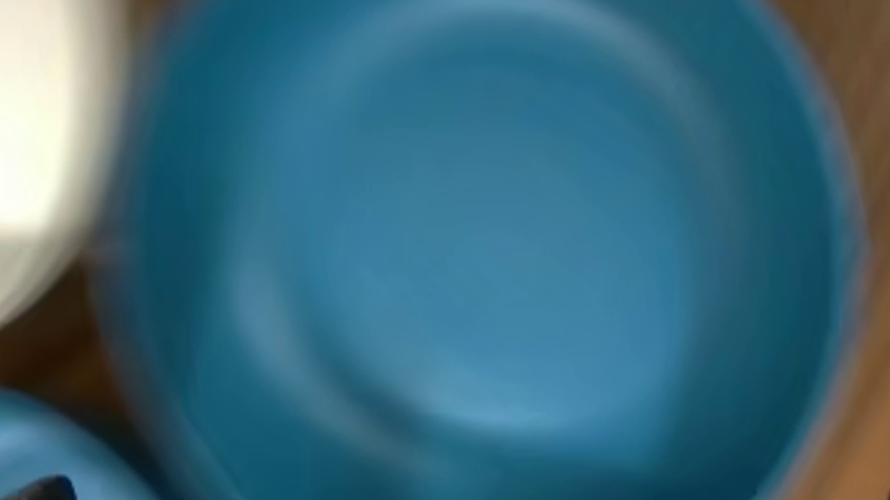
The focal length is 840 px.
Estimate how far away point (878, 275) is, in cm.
23.0
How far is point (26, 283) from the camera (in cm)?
27.5
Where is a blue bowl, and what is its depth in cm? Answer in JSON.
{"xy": [478, 283], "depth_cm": 25.9}
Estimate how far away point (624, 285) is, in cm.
24.7
